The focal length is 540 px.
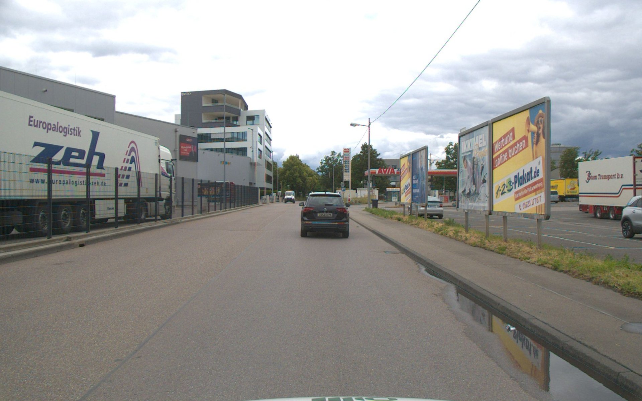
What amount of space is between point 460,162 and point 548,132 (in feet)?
24.7

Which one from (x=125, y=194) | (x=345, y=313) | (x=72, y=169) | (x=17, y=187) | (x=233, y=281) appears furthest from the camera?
(x=125, y=194)

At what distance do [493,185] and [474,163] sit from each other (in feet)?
7.43

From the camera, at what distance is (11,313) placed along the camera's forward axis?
6801 millimetres

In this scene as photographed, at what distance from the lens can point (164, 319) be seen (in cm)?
670

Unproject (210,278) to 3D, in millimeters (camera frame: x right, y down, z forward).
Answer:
(-2099, 1401, 9748)

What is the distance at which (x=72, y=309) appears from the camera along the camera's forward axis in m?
7.11

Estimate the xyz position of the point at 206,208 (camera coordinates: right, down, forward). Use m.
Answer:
(-7.97, 0.73, 35.96)

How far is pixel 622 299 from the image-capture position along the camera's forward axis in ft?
24.4

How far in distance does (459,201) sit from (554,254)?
828 cm

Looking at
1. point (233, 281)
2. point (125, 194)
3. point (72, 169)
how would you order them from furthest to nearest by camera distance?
point (125, 194) > point (72, 169) > point (233, 281)

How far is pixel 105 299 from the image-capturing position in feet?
25.9

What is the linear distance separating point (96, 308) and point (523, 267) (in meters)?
7.83

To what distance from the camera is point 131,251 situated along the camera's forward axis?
1431cm

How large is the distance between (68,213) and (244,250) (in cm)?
764

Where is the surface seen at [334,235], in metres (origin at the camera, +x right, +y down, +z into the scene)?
(0.31, 1.40, 20.50)

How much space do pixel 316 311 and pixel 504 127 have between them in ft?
34.4

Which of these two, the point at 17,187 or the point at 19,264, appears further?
the point at 17,187

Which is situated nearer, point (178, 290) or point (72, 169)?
point (178, 290)

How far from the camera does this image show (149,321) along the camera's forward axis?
6495 millimetres

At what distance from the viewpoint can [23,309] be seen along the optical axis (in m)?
7.07

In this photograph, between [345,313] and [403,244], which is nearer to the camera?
[345,313]

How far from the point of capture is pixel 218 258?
12.7 m
